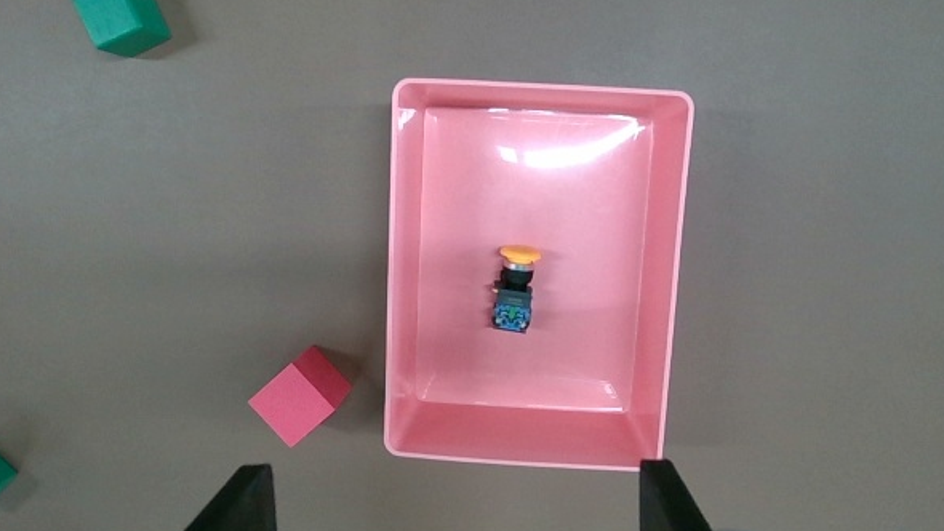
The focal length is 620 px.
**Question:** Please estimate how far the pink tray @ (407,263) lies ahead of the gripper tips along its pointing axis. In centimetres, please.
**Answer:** 40.5 centimetres.

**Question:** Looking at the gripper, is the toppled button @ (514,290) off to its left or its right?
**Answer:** Right.

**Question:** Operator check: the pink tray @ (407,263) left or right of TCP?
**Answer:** Left.

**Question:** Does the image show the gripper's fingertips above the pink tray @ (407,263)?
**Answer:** No.

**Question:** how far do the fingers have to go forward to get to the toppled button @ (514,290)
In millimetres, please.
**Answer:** 413 millimetres.

